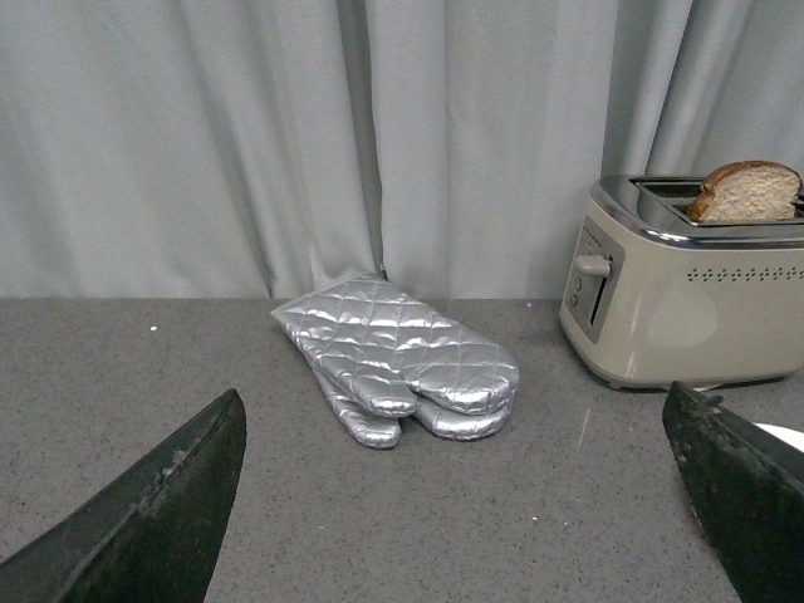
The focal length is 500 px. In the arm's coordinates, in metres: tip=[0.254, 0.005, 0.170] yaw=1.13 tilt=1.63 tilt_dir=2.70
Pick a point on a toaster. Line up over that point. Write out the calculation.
Toaster: pixel (673, 298)
Going straight down, the gripper lands: below the image
Error right in the image ≈ 0.244 m
Error up in the image ≈ 0.325 m
Image right, in the arm's axes = (cos(yaw), sin(yaw)) = (cos(1.13), sin(1.13)) = (0.427, 0.904)
Image up, in the arm's axes = (-sin(yaw), cos(yaw)) = (-0.904, 0.427)
Move = error right × image right + error up × image up = 0.244 × (0.427, 0.904) + 0.325 × (-0.904, 0.427) = (-0.190, 0.359) m
Goal = tip + move = (0.254, 0.005) + (-0.190, 0.359) = (0.064, 0.364) m
Distance to move = √((-0.190)² + 0.359²) = 0.406 m
Already lined up (within 0.02 m)? 0.406 ≥ 0.02, so no
